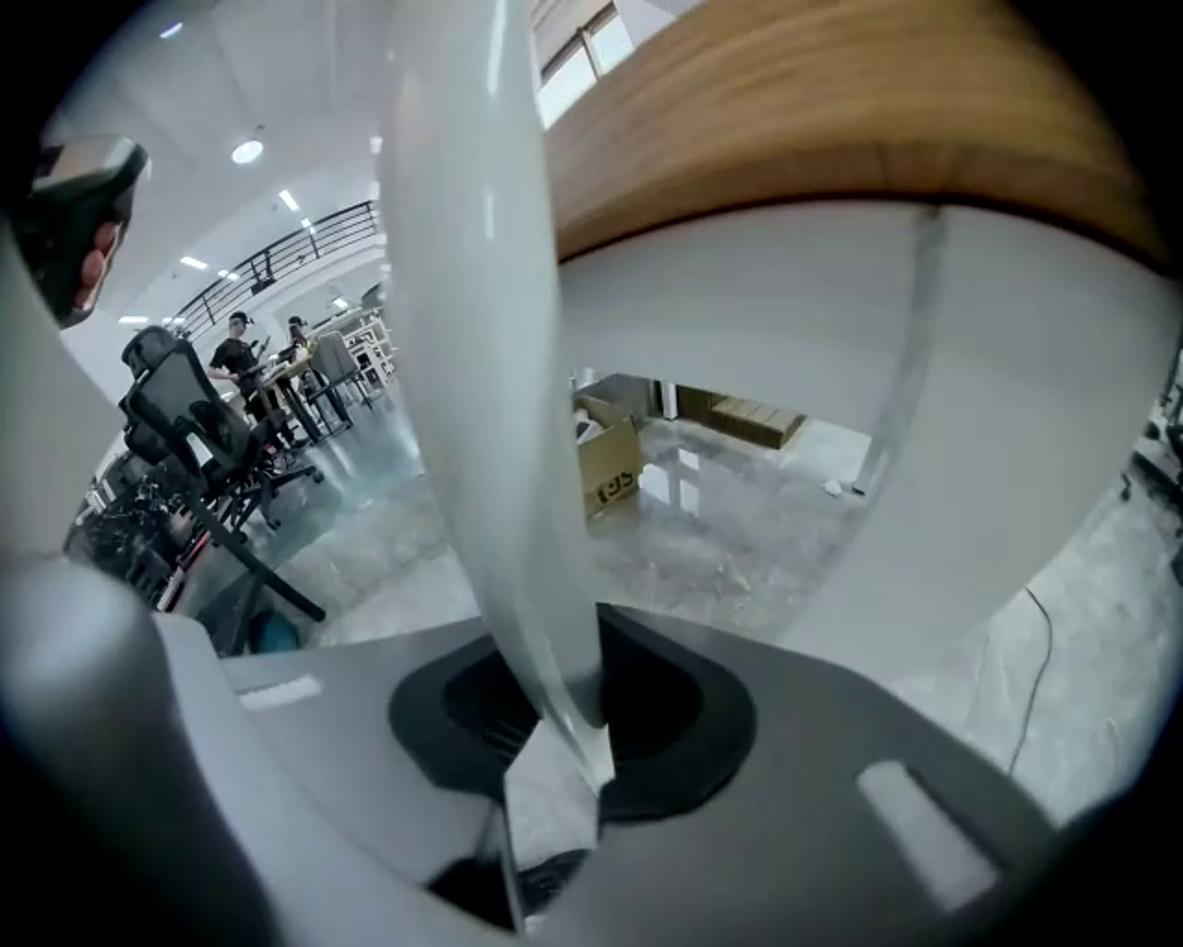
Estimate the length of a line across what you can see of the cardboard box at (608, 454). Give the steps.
Physical span ≈ 37.4 cm
Opposite edges: (602, 402), (615, 499)
Span in the image = sqrt((615 - 602)^2 + (499 - 402)^2) = 98 px
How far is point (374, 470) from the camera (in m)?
1.12
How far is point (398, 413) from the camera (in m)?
1.85
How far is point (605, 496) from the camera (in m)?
0.96
